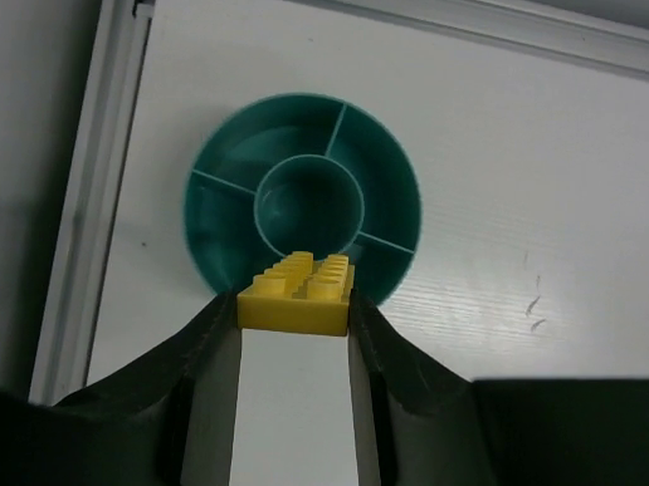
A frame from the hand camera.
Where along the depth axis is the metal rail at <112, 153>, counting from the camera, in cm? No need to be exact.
38 centimeters

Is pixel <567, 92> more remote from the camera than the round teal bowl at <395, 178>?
yes

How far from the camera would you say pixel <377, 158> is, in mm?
337 millimeters

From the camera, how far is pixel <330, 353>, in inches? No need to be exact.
16 inches

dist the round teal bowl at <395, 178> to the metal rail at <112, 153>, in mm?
223 millimeters

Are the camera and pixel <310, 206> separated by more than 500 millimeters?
no

